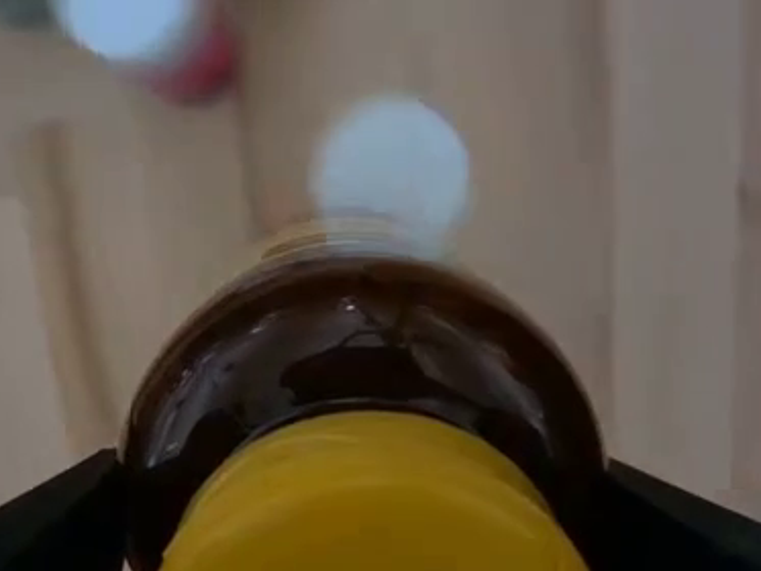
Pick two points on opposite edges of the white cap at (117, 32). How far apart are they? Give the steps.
Physical size ≈ 3.6 cm
Opposite edges: (66, 32), (192, 32)
Size in the image = 192 - 66 = 126 px
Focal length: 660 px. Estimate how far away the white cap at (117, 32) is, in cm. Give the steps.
Depth = focal length · physical size / size in the image = 660 · 3.6 / 126 = 18.9 cm
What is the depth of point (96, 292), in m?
0.277
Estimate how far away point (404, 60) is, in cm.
25.1
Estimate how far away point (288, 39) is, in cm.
25.3
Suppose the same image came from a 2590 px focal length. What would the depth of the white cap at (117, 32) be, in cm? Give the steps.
Depth = focal length · physical size / size in the image = 2590 · 3.6 / 126 = 74.0 cm
